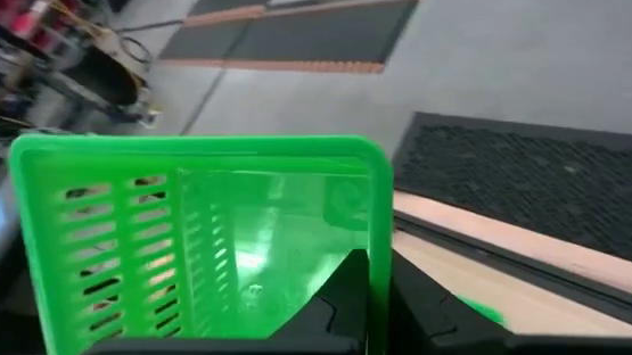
Please report the left/right offset of the green basket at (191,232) from the gripper.
left by 7.5 cm

How far must the jaws travel forward to reach the level of the green basket?
about 5.5 cm

